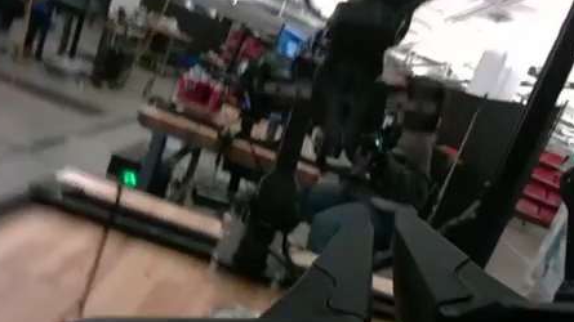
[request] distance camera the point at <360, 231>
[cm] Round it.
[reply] 9 centimetres
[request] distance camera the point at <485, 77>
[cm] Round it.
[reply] 471 centimetres
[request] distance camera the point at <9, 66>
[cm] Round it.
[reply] 538 centimetres
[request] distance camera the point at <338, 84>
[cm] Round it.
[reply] 40 centimetres
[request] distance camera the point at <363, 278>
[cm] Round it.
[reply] 7 centimetres
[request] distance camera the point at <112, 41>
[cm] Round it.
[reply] 551 centimetres
